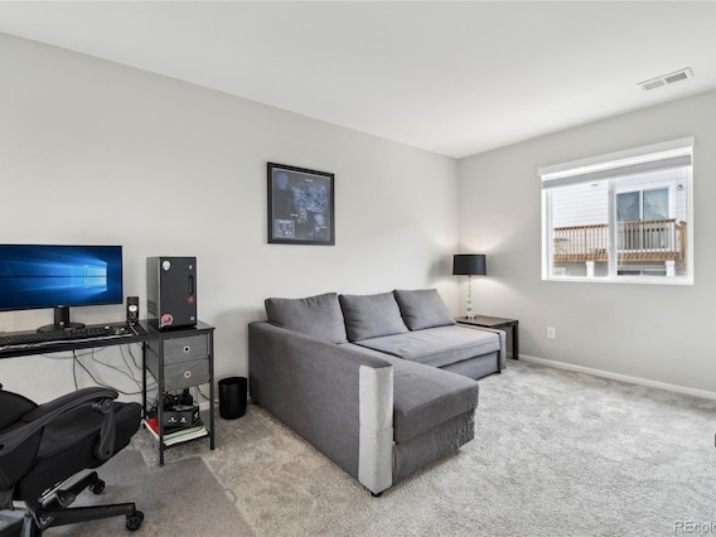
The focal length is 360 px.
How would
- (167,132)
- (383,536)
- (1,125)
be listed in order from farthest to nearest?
(167,132) > (1,125) > (383,536)

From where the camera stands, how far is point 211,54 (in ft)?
7.87

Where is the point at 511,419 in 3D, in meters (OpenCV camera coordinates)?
(1.12, 1.10, 2.65)

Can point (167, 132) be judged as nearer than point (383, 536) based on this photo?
No

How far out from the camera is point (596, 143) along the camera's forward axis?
11.9 ft

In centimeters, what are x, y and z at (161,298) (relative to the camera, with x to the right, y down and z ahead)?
(-118, 18, 215)

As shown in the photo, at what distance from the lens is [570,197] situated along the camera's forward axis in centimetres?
397

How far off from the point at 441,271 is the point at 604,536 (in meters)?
3.37

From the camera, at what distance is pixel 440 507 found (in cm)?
171

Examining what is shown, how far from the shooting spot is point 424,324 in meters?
3.83

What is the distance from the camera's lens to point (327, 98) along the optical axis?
3.05 meters

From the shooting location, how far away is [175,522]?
5.23ft

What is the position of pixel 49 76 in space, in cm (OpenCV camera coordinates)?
(-194, -121, 224)

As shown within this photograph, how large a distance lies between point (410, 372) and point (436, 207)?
2795 millimetres

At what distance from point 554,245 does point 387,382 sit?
127 inches

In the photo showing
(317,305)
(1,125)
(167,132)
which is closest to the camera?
(1,125)

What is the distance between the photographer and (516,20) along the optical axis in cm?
210

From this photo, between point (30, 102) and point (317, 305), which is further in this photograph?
point (317, 305)

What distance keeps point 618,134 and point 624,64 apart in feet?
3.57

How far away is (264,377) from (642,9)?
3.30 m

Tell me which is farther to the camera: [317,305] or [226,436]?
[317,305]

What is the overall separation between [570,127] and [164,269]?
13.3 ft

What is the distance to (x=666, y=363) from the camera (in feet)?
10.7
